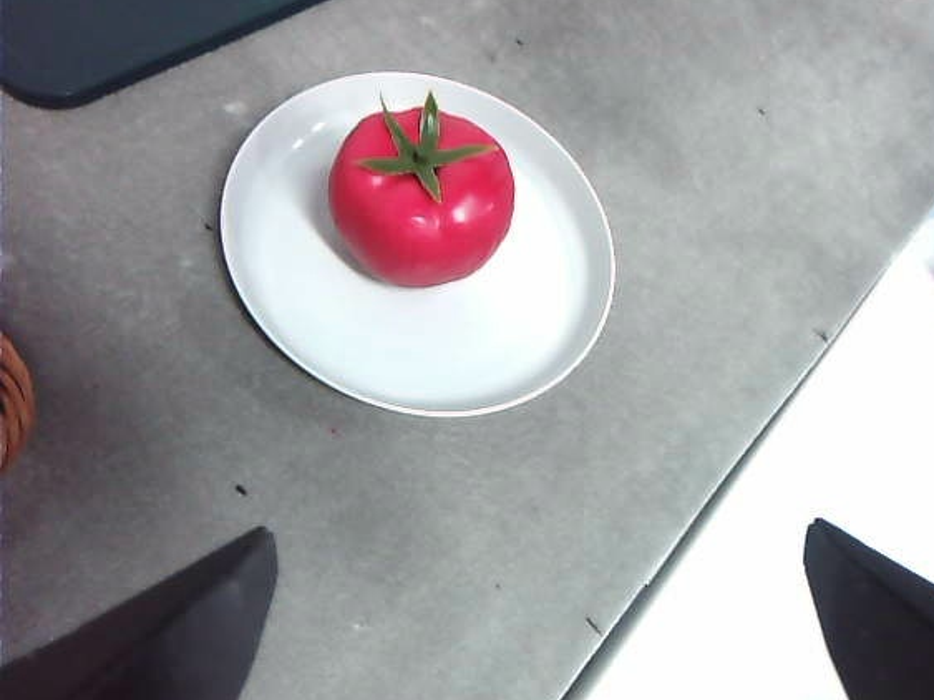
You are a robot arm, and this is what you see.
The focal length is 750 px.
How do I get my jaws over to the tomato? Need all three directions. I need it in inches. Tell me briefly.
Answer:
2.0 in left, 1.1 in up and 8.3 in forward to reach the tomato.
